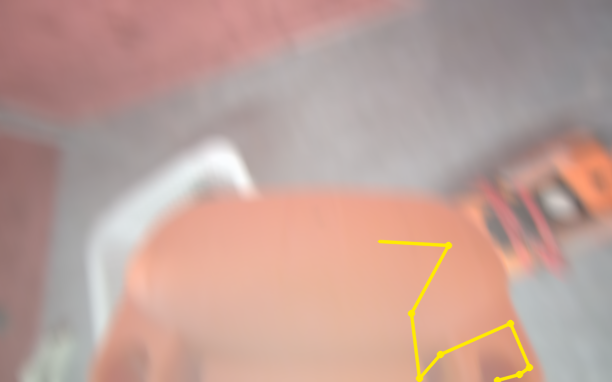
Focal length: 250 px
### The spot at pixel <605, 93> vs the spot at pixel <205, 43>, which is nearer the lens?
the spot at pixel <605, 93>

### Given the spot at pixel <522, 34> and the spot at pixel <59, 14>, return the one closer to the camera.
the spot at pixel <522, 34>

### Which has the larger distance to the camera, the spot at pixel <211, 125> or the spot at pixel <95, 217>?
the spot at pixel <95, 217>

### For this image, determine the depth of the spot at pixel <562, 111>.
252 millimeters

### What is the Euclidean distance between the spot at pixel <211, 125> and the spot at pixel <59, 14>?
237 millimeters

